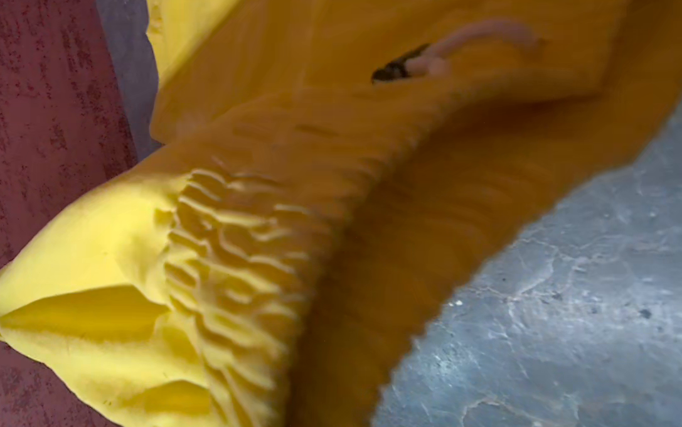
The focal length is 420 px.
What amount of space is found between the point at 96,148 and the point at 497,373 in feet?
2.30

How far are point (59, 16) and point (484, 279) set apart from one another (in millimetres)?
793

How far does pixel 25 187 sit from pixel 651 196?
764 mm

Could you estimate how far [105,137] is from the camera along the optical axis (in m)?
0.70

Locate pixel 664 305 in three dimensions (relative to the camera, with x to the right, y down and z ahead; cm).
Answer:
(12.7, 3.4, 19.9)

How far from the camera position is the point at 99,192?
0.17m

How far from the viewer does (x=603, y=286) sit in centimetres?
21.3

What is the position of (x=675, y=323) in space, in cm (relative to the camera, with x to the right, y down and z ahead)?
(12.9, 4.0, 19.8)

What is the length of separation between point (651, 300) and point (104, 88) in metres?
0.79

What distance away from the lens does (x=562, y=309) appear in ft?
0.75

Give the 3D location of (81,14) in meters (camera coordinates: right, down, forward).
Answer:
(-0.474, -0.341, 0.685)

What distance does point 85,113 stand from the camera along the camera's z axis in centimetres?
67.9

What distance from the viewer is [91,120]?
2.247 feet

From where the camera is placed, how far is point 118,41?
0.61 meters

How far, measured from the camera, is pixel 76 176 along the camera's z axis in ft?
2.18

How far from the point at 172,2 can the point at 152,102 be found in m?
0.23

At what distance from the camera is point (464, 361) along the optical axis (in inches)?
11.03

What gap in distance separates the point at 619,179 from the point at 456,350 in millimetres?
134
